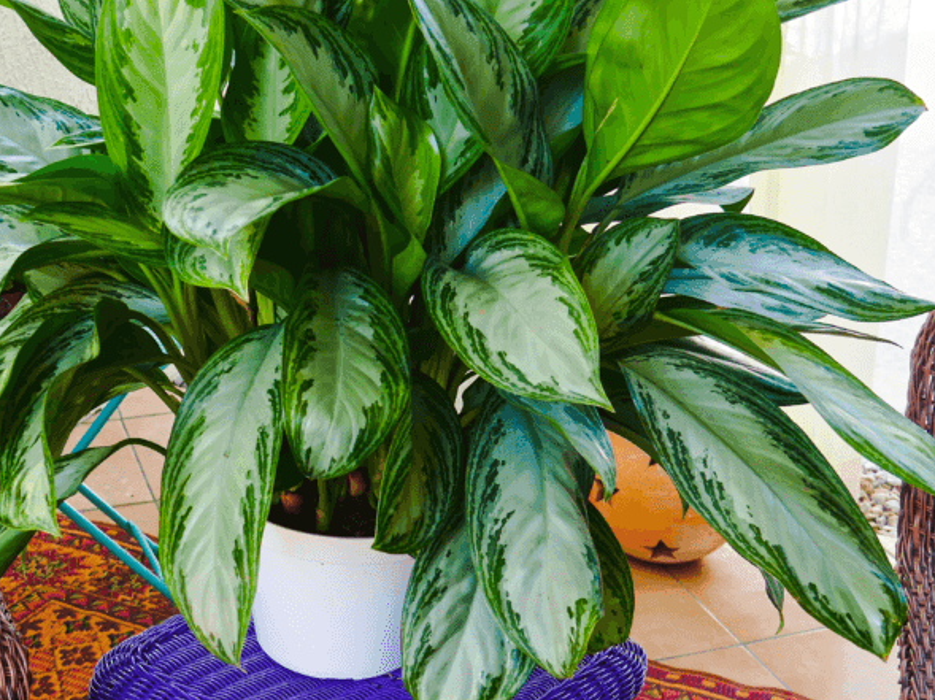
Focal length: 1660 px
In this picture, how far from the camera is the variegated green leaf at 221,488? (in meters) 1.280 m
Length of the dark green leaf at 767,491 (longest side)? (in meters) 0.305 m
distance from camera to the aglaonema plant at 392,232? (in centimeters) 140.0 cm
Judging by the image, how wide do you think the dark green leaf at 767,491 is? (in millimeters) 100 mm
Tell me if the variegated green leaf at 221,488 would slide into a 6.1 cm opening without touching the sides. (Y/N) N
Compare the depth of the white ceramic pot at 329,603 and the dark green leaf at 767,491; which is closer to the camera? the dark green leaf
